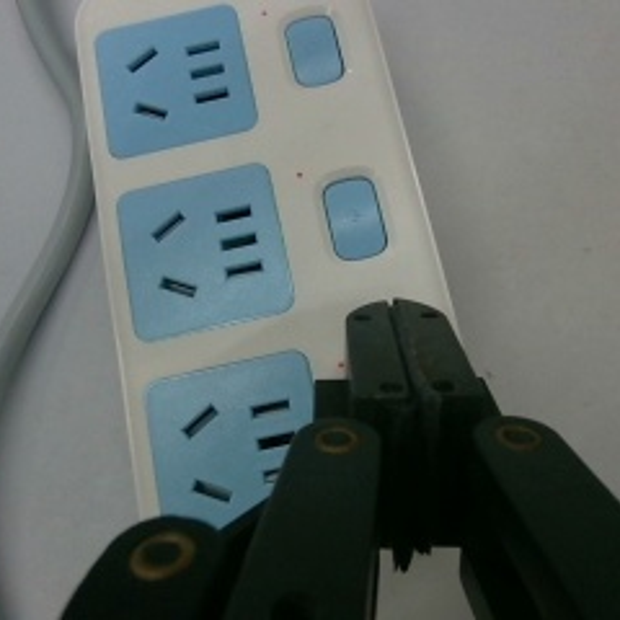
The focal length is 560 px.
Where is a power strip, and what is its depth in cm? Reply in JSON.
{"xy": [264, 223], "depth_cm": 12.0}
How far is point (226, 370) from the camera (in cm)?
11.4
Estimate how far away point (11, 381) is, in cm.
14.5
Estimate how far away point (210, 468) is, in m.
0.11
